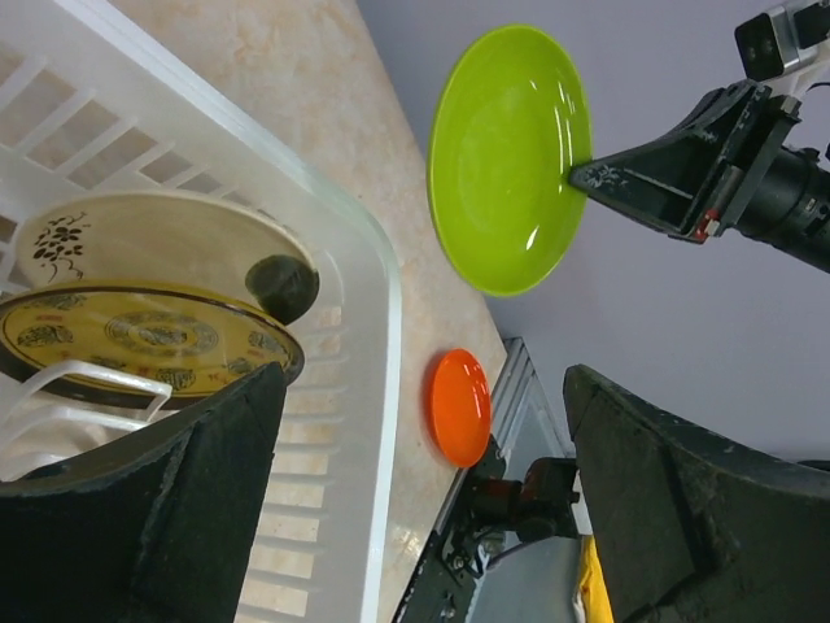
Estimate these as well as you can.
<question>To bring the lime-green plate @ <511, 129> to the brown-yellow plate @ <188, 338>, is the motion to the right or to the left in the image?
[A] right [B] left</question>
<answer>B</answer>
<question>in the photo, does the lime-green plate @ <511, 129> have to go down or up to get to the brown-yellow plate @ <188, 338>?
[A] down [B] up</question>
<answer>A</answer>
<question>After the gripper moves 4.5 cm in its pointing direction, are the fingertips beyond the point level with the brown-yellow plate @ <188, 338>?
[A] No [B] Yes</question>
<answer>A</answer>
